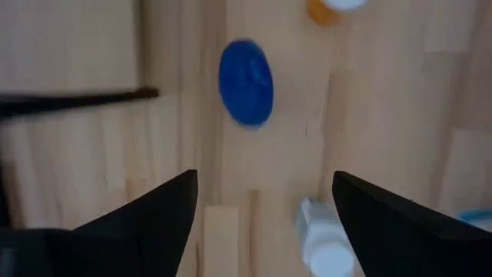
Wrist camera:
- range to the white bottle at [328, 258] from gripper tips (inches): 5.8
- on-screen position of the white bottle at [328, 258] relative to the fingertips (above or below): below
